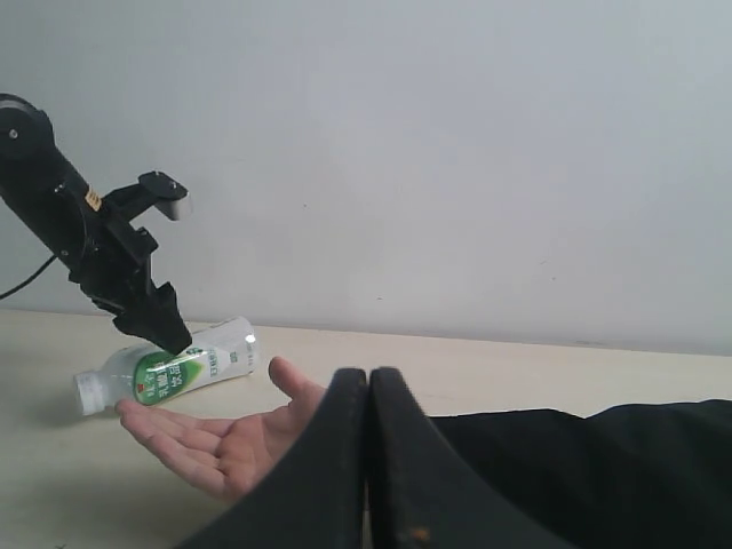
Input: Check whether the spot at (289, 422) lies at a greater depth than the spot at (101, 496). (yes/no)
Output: no
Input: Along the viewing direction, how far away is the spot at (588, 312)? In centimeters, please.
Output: 68.3cm
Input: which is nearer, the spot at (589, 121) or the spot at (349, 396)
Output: the spot at (349, 396)
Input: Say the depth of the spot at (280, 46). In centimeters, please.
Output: 62.7cm
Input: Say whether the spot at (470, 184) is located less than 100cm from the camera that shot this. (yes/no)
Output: yes
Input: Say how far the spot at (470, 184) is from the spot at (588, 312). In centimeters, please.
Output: 21.4cm
